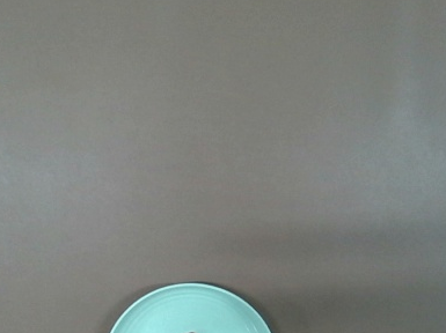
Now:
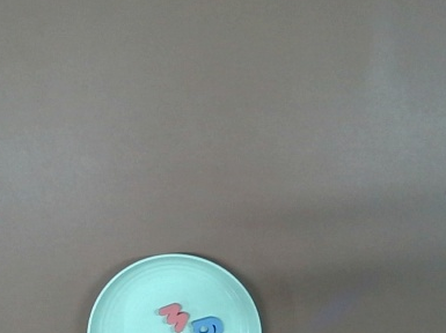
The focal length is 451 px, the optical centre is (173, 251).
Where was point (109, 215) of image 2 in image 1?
[130, 241]
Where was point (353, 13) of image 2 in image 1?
[379, 55]
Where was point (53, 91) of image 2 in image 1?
[81, 117]
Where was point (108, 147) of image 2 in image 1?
[132, 174]
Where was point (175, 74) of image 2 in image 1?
[202, 106]
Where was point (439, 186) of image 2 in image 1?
out of view
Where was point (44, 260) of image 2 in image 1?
[62, 284]
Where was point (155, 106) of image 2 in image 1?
[181, 136]
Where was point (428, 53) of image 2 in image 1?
out of view
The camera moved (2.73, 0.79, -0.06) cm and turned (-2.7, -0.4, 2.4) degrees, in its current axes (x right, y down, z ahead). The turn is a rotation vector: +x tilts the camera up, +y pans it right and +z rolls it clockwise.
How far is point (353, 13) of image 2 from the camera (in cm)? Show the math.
In image 1: (379, 55)
Lens distortion: small
Corrected for the turn = (379, 55) rotated by (2.7, 0.4, -2.4) degrees = (378, 20)
Disparity in x = 378 - 353 = 25 px
Pixels from centre = 378 - 173 = 205 px
Depth = (focal length * move right - pixels from centre * move ahead) / disparity = (451 * 2.73 - 205 * (-0.06)) / 25 = (1231.23 - (-12.3)) / 25 = 1243.53 / 25 = 49.7 cm
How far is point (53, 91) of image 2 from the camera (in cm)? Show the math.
In image 1: (81, 117)
Lens distortion: small
Corrected for the turn = (81, 117) rotated by (2.7, 0.4, -2.4) degrees = (77, 98)
Disparity in x = 77 - 53 = 24 px
Pixels from centre = 77 - 173 = -96 px
Depth = (focal length * move right - pixels from centre * move ahead) / disparity = (451 * 2.73 - (-96) * (-0.06)) / 24 = (1231.23 - 5.76) / 24 = 1225.47 / 24 = 51.1 cm
